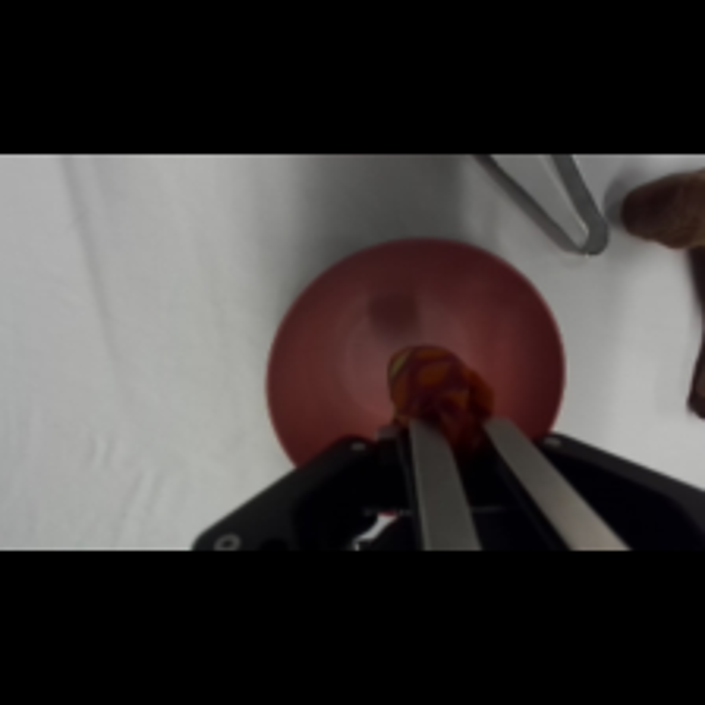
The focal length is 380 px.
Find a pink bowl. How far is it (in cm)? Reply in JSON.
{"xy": [350, 350], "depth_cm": 27.4}
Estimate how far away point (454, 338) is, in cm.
27.3
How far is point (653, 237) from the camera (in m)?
0.225
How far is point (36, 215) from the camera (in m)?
0.248
